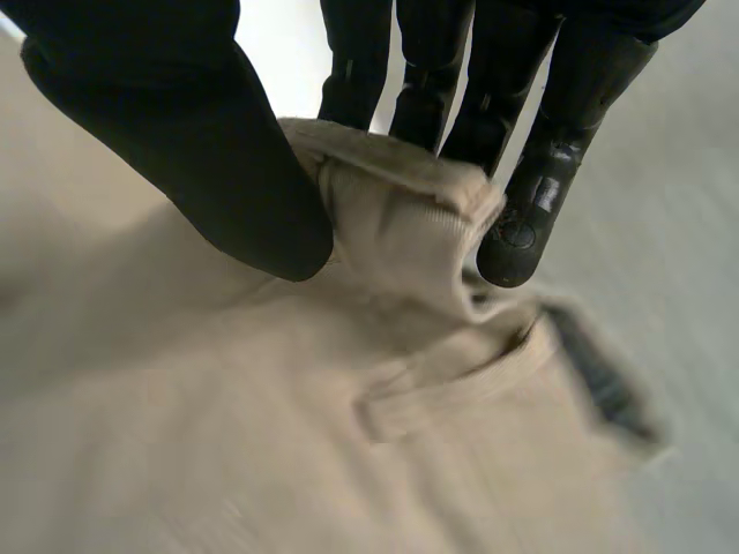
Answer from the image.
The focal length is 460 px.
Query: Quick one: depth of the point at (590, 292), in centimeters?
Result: 59.2
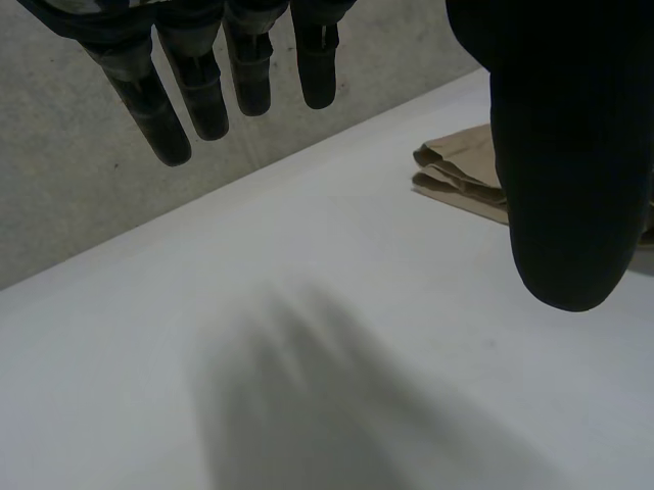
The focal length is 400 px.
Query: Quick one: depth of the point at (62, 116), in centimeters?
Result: 58.0
